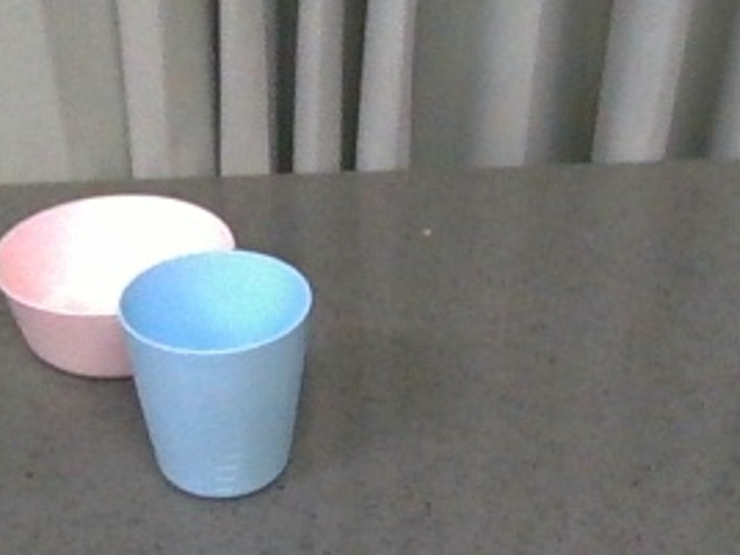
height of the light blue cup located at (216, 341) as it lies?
7.9 cm.
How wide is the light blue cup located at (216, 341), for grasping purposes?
6.4 cm.
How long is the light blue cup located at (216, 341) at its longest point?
10.0 cm.
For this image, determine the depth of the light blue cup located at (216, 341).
46.9 cm.
